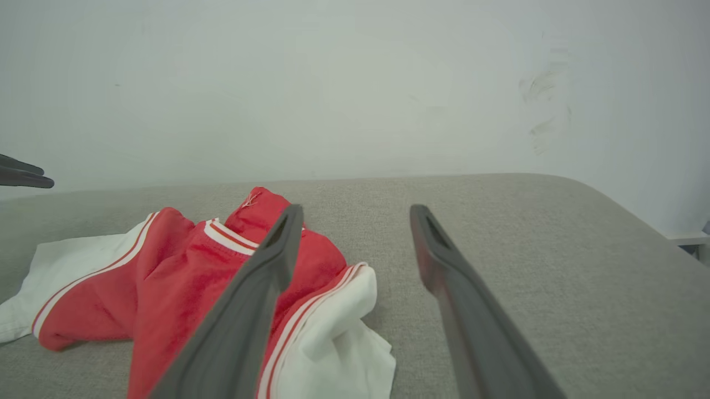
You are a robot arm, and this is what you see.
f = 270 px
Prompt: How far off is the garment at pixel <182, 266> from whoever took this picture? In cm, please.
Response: 22.8 centimeters

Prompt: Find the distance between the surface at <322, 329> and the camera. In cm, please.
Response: 14.5 centimeters

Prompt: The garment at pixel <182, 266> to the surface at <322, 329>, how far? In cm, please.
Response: 15.5 centimeters

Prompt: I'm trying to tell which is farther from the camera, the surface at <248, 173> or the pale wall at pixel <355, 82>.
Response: the surface at <248, 173>

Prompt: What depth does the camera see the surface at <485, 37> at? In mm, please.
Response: 470 millimeters

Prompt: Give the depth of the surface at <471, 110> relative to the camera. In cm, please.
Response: 53.1 centimeters

